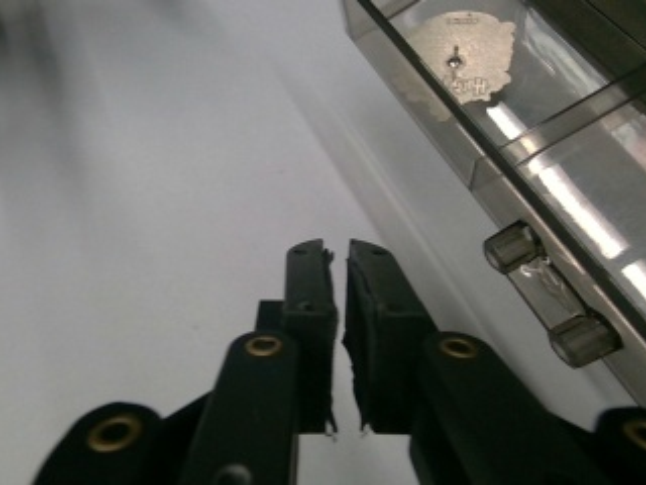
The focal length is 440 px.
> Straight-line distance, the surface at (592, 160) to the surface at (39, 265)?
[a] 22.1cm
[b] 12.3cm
a
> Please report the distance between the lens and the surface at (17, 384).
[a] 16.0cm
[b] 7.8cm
a
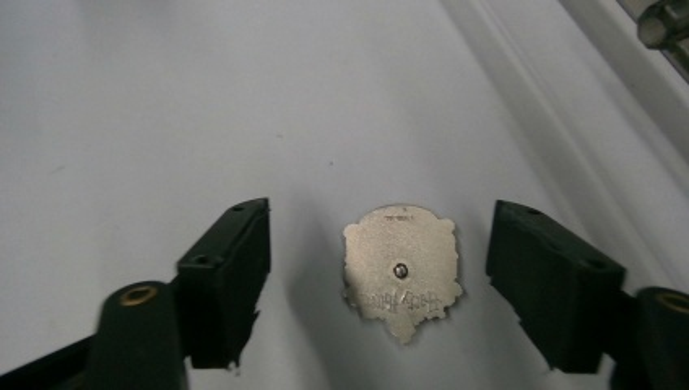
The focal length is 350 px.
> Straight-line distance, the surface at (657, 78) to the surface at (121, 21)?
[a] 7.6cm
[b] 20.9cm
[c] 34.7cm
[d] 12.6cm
b
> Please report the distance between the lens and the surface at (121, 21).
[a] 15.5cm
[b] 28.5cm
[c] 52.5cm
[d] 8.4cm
a
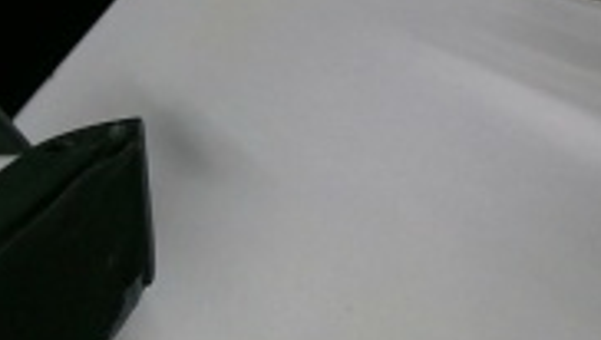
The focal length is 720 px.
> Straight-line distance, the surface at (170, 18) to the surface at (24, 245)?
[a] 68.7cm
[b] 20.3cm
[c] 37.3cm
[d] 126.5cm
c
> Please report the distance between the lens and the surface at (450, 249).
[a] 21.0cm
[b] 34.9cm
a
